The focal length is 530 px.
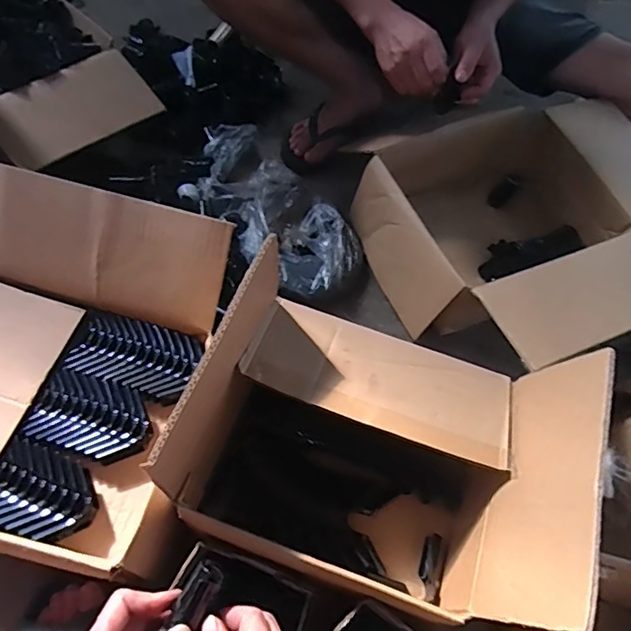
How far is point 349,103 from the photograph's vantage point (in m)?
0.979

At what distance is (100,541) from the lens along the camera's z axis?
572mm

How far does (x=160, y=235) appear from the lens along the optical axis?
63.4 centimetres

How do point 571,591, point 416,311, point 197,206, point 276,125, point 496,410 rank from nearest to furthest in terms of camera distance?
1. point 571,591
2. point 496,410
3. point 416,311
4. point 197,206
5. point 276,125

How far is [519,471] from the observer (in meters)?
0.544

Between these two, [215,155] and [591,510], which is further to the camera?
[215,155]

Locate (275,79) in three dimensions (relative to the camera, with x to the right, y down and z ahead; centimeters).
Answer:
(-8.3, -49.2, 110.7)

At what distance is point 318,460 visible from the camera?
709 millimetres

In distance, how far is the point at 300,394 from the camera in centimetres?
57.8

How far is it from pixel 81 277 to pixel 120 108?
0.369 m

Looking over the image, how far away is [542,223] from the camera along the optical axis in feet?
3.062

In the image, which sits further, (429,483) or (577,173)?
(577,173)

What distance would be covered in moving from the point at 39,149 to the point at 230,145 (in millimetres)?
312

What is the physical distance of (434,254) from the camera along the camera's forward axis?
0.741m

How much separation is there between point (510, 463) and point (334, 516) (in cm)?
24.5

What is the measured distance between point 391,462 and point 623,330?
339 millimetres

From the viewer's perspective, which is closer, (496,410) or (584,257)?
(496,410)

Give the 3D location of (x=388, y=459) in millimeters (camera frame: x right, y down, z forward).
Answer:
(96, 190, 701)

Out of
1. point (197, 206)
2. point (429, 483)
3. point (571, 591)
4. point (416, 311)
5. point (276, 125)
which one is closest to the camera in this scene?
point (571, 591)

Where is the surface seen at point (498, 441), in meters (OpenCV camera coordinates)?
(0.196, 0.135, 0.568)

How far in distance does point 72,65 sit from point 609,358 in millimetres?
902

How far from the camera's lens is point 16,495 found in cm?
56.5

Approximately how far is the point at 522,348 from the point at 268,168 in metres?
0.540
